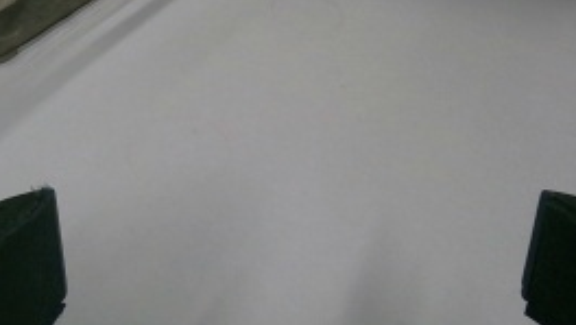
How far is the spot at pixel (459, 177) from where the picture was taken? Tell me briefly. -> I'd estimate 7.6 inches.
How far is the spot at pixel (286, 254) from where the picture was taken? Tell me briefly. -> I'd estimate 6.2 inches.
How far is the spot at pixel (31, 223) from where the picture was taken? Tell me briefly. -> I'd estimate 2.7 inches.
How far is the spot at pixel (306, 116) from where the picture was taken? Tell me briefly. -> I'd estimate 8.0 inches.
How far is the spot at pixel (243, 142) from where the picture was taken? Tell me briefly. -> I'd estimate 7.4 inches.
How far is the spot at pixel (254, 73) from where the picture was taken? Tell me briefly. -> I'd estimate 8.6 inches.
